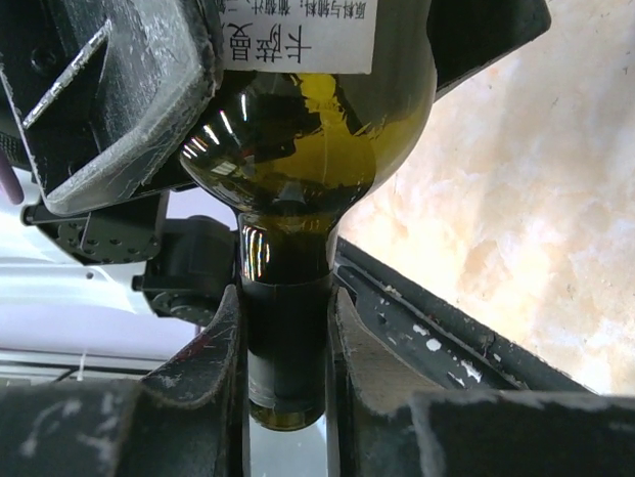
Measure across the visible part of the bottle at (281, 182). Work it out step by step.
Physical size ≈ 4.2 cm
Edges: (183, 147), (350, 207)
Apparent size = √((350 − 183)² + (207 − 147)²) = 177 px
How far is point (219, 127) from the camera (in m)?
0.092
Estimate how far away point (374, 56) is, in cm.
9.0
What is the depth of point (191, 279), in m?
0.349
